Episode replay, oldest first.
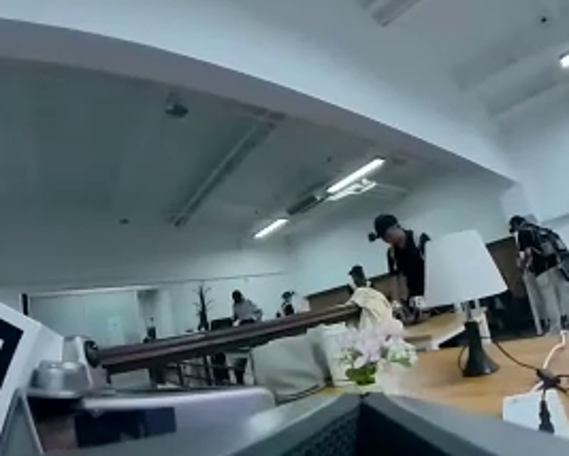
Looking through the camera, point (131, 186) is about 4.9 m away.
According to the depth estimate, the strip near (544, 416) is 0.3 m from the camera.
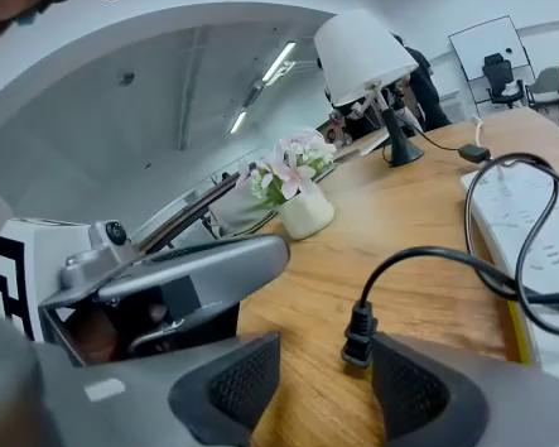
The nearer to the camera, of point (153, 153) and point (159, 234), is point (159, 234).
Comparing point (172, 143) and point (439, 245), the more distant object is point (172, 143).
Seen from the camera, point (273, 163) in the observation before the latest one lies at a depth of 4.9 m.
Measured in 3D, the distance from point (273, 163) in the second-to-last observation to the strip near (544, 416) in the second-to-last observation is 4.8 m.
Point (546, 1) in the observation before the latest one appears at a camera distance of 2.1 m.
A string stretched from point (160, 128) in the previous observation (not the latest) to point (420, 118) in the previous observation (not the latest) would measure 2.9 m.
